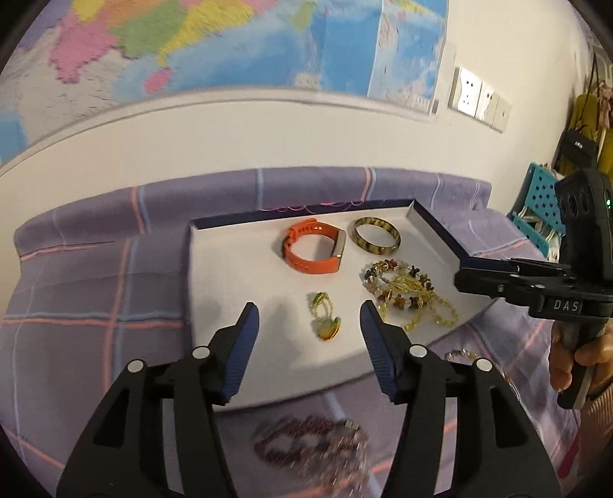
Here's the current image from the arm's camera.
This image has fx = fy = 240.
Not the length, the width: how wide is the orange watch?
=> 5.9cm.
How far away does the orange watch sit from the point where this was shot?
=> 26.1cm.
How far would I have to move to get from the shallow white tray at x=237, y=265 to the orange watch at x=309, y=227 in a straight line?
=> 9.0cm.
